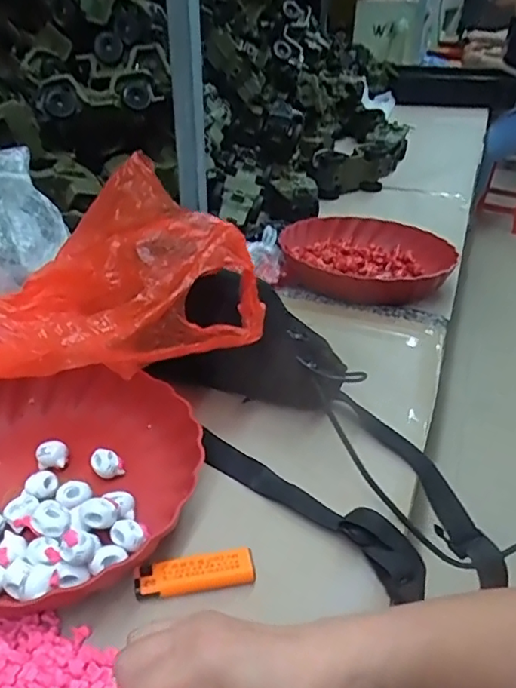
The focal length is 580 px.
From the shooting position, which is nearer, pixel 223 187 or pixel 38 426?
pixel 38 426

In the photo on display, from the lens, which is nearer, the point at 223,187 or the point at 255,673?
the point at 255,673

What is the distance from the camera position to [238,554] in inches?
14.95

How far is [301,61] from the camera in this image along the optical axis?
4.574 ft

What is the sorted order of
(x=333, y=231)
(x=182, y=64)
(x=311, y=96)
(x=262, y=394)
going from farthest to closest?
(x=311, y=96), (x=333, y=231), (x=182, y=64), (x=262, y=394)

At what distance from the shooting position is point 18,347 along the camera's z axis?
1.455ft

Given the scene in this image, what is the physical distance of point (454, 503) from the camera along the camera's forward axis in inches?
18.75

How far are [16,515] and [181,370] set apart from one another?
22.9 centimetres

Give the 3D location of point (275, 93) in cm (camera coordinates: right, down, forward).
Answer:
(3.9, -55.8, 138.4)

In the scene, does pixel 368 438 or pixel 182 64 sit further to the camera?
pixel 182 64

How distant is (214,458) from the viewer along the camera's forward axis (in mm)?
484

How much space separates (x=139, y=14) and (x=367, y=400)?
753 mm

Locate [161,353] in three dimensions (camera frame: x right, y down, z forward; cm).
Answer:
(-7.5, 0.9, 45.0)

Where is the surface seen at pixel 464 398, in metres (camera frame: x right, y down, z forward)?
(0.705, 0.194, 1.971)

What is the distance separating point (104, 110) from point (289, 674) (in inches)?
35.09

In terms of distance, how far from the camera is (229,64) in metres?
1.255

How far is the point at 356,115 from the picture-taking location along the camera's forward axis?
1.612 meters

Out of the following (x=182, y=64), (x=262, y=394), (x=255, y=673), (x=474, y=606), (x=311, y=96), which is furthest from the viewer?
(x=311, y=96)

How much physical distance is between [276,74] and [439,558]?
1224mm

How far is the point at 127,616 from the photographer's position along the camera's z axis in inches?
14.02

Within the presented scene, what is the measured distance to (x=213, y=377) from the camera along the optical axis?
582 millimetres

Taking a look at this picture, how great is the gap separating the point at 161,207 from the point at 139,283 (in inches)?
2.70

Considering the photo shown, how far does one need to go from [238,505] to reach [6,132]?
2.131ft
